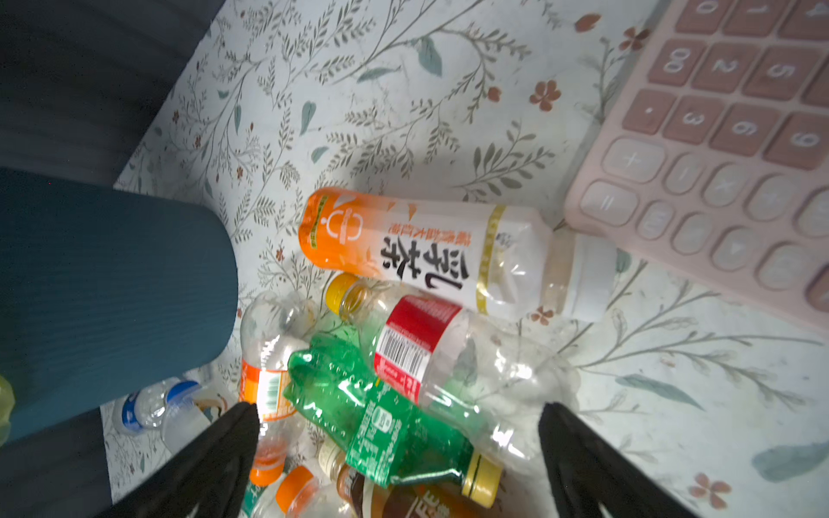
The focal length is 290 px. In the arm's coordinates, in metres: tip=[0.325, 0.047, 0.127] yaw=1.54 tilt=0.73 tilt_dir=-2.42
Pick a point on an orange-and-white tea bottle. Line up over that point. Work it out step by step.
Orange-and-white tea bottle: pixel (426, 251)
Spot straight below the gripper: (487, 340)
Error right in the picture ≈ -0.020 m
Error up in the picture ≈ 0.055 m
Picture right, in the arm's axes = (cos(yaw), sin(yaw)) = (cos(1.54), sin(1.54)) = (0.031, 1.000)
Picture up, in the arm's axes = (-sin(yaw), cos(yaw)) = (-1.000, 0.031)
Move = error right · picture right + error up · picture up = -0.020 · (0.031, 1.000) + 0.055 · (-1.000, 0.031) = (-0.056, -0.018) m
Goal = tip + move = (0.325, 0.047) + (-0.056, -0.018) = (0.269, 0.029) m
Length of the move = √((-0.056)² + (-0.018)²) = 0.059 m
Already lined up (within 0.02 m)? 0.059 ≥ 0.02, so no
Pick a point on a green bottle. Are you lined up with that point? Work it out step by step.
Green bottle: pixel (381, 417)
Spot straight below the gripper: (487, 340)
Error right in the picture ≈ -0.063 m
Error up in the picture ≈ -0.048 m
Picture right, in the arm's axes = (cos(yaw), sin(yaw)) = (cos(1.54), sin(1.54)) = (0.031, 1.000)
Picture up, in the arm's axes = (-sin(yaw), cos(yaw)) = (-1.000, 0.031)
Move = error right · picture right + error up · picture up = -0.063 · (0.031, 1.000) + (-0.048) · (-1.000, 0.031) = (0.046, -0.064) m
Goal = tip + move = (0.325, 0.047) + (0.046, -0.064) = (0.371, -0.017) m
Length of the move = √(0.046² + (-0.064)²) = 0.079 m
Lined up (within 0.02 m)? 0.079 ≥ 0.02, so no
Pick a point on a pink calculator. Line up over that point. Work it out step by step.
Pink calculator: pixel (726, 134)
Spot straight below the gripper: (487, 340)
Error right in the picture ≈ 0.108 m
Error up in the picture ≈ 0.099 m
Picture right, in the arm's axes = (cos(yaw), sin(yaw)) = (cos(1.54), sin(1.54)) = (0.031, 1.000)
Picture up, in the arm's axes = (-sin(yaw), cos(yaw)) = (-1.000, 0.031)
Move = error right · picture right + error up · picture up = 0.108 · (0.031, 1.000) + 0.099 · (-1.000, 0.031) = (-0.096, 0.111) m
Goal = tip + move = (0.325, 0.047) + (-0.096, 0.111) = (0.229, 0.158) m
Length of the move = √((-0.096)² + 0.111²) = 0.147 m
Already lined up (within 0.02 m)? 0.147 ≥ 0.02, so no
